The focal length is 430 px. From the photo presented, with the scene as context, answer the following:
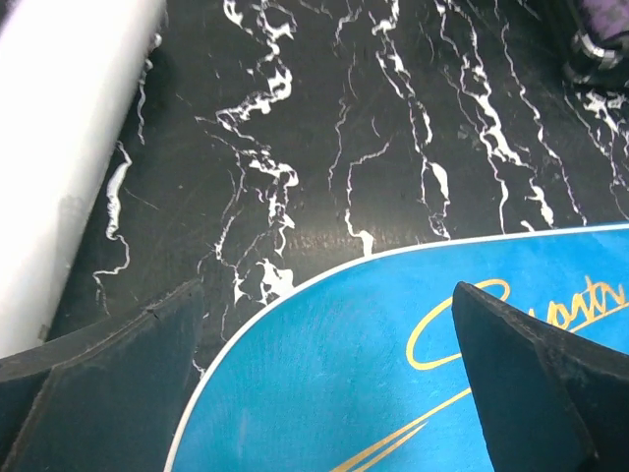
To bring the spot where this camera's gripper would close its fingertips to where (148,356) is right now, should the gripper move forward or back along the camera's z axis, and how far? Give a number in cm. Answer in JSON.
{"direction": "back", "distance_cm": 4.0}

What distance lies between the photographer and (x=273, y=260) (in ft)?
0.788

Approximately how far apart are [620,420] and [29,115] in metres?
0.231

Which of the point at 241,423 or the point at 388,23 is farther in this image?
the point at 388,23

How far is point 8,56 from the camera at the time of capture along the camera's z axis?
20.1cm

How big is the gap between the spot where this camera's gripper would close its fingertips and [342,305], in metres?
0.061

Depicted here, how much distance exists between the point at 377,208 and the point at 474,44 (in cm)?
17.8

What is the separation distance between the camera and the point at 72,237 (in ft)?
0.653

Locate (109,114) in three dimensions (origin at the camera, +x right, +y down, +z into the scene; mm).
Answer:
(-106, -63, 226)

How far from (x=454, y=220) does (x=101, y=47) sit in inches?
8.64

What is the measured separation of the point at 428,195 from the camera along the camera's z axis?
0.270 m

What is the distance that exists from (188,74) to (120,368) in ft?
0.785

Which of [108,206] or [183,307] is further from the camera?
[108,206]

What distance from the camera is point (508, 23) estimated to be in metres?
0.351

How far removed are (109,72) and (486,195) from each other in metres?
0.232

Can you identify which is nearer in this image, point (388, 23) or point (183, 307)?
point (183, 307)

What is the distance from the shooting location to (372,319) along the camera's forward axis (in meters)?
0.206

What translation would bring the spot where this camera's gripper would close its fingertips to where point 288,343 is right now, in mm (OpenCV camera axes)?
(-16, 31, 49)

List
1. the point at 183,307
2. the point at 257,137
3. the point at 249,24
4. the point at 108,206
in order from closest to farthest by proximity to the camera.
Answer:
1. the point at 183,307
2. the point at 108,206
3. the point at 257,137
4. the point at 249,24

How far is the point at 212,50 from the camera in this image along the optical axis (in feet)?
0.979

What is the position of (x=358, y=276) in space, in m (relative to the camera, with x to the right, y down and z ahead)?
(0.023, 0.021, 0.216)

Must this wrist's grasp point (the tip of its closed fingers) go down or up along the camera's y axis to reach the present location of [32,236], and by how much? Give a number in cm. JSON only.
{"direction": "up", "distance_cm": 1.9}

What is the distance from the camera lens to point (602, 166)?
0.978ft

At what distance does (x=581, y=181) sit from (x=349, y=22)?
0.680ft

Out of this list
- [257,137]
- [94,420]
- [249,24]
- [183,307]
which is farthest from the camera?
[249,24]

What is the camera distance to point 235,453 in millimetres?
176

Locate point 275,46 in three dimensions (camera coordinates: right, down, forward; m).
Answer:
(-0.027, -0.135, 0.307)
